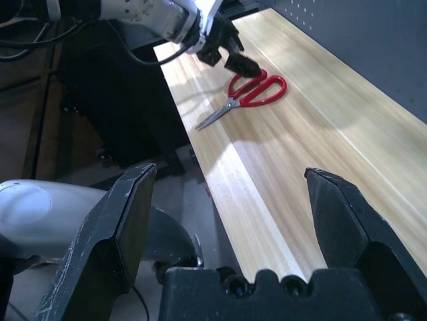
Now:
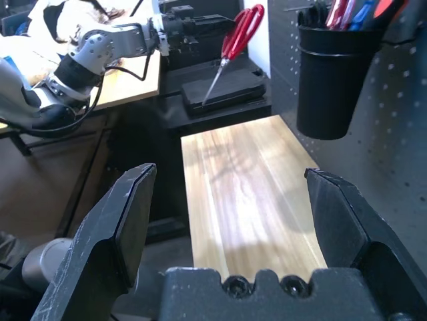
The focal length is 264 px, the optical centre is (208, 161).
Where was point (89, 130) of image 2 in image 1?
[30, 76]
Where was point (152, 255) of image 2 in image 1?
hidden
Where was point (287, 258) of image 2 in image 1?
[330, 158]
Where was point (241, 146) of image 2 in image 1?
hidden
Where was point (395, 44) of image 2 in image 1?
out of view
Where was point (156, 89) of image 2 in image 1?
out of view
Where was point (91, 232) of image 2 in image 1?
on the gripper
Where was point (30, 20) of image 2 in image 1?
out of view
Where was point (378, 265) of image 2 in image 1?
on the gripper
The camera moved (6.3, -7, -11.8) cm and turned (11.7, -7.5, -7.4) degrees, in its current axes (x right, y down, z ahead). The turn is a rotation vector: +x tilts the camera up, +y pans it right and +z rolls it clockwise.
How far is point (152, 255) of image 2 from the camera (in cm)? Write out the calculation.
Same point in image 1: hidden, so can't triangulate
Depth ≈ 118.0 cm
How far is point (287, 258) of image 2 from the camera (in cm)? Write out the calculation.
Same point in image 1: (330, 158)
Lens distortion: small
Corrected for the turn = (330, 158) rotated by (-11.7, 7.5, 7.4) degrees = (374, 234)
Shift in x = 374 - 287 = 87 px
Pixels from centre = 374 - 208 = 166 px
Depth = (focal length * move right - pixels from centre * move ahead) / shift = (264 * 6.3 - 166 * (-11.8)) / 87 = (1663.2 - (-1958.8)) / 87 = 3622 / 87 = 41.6 cm
